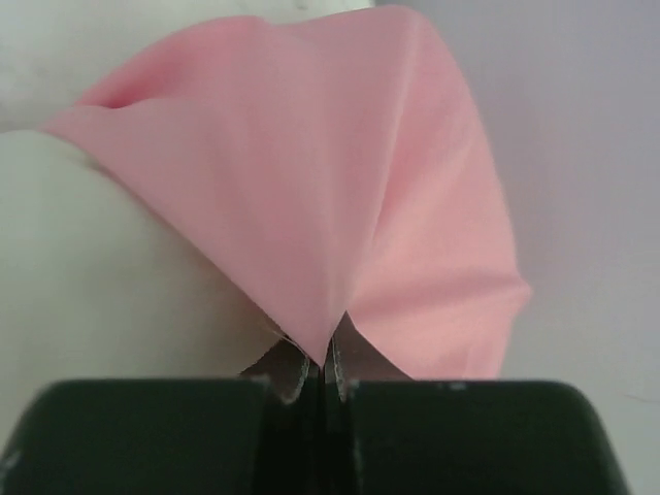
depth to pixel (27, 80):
25 cm
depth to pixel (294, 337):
10 cm
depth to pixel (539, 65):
43 cm
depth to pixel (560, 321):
47 cm
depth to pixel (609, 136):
40 cm
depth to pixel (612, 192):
41 cm
